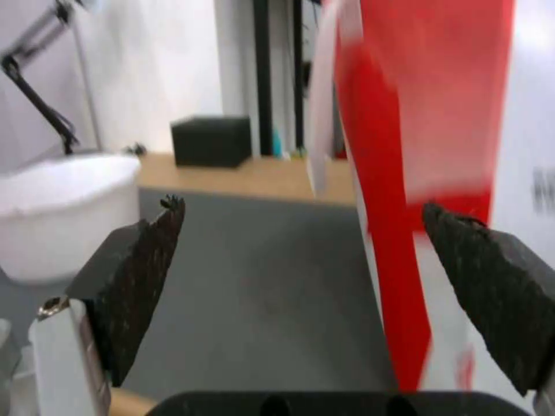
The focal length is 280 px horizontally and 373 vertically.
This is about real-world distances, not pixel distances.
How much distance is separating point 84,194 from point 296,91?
1128mm

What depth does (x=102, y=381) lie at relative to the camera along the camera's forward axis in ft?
0.233

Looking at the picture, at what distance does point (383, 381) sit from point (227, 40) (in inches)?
33.46

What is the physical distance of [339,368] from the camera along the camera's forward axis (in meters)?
0.282

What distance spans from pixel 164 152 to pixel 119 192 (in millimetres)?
616

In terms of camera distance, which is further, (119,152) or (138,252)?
(119,152)

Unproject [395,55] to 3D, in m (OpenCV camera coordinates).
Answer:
(0.070, -0.069, 0.167)

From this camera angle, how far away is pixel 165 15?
0.855 m

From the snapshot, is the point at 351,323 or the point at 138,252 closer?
the point at 138,252

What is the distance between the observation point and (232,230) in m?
0.514

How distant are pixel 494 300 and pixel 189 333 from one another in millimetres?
311

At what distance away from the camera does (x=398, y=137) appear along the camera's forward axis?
178 mm

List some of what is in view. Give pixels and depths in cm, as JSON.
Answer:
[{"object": "bowl", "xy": [58, 225], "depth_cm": 37.1}]

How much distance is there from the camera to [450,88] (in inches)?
6.05

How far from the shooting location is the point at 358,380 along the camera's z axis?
271mm

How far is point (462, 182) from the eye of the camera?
0.526ft

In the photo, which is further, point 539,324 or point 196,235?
point 196,235

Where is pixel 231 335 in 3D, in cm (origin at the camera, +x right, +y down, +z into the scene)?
(-5.5, 11.0, 32.5)
